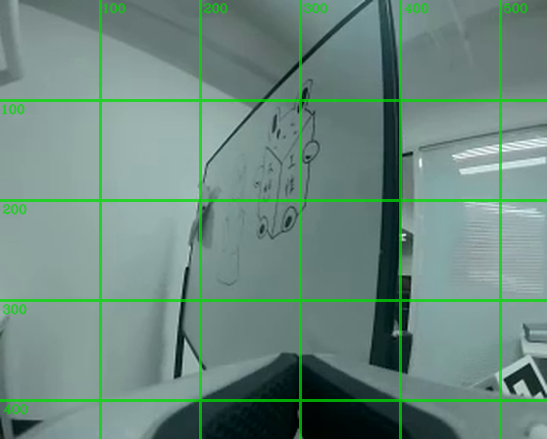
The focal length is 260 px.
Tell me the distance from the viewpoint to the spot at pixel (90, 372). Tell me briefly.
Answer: About 128 centimeters from the camera.
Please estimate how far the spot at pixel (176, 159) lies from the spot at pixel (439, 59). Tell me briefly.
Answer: 268 centimeters
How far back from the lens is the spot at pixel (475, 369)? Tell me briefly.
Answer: 140 centimeters from the camera.
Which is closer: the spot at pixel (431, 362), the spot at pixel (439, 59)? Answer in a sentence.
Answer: It looks like the spot at pixel (431, 362) is nearer.
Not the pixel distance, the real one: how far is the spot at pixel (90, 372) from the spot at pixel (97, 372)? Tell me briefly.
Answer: Around 4 centimeters.
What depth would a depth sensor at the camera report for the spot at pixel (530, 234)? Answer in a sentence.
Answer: The depth is 135 centimeters.
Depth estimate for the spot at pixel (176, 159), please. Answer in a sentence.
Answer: I'd estimate 175 centimeters.
